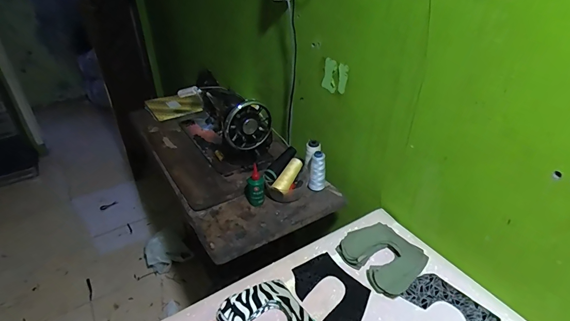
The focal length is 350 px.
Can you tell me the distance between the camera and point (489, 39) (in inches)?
21.41

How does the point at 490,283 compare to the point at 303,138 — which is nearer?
the point at 490,283

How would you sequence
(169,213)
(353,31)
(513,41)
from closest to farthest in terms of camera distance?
(513,41) → (353,31) → (169,213)

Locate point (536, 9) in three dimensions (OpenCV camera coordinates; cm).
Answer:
(34.2, -20.7, 47.9)

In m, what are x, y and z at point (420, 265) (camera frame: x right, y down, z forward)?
(0.279, 0.215, 0.715)

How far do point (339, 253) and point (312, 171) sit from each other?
0.797 ft

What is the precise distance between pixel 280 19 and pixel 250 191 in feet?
1.620

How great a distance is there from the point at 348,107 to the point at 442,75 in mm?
287

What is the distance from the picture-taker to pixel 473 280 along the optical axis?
28.09 inches

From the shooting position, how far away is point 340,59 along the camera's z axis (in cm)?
84.7

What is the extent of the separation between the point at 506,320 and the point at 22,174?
100.75 inches

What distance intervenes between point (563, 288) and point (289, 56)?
30.89 inches

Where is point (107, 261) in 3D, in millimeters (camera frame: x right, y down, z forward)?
(-851, 483, 1639)

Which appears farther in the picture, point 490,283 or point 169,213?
point 169,213

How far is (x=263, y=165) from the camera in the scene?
102.1 centimetres

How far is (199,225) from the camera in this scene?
84.7 centimetres

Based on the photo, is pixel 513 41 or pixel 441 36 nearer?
pixel 513 41

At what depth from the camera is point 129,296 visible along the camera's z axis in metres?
1.468

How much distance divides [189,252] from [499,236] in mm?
1243

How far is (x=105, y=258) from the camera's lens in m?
1.657

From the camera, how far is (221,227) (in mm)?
844

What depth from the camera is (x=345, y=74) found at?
846 mm

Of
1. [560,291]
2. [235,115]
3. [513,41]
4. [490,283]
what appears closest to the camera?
[513,41]
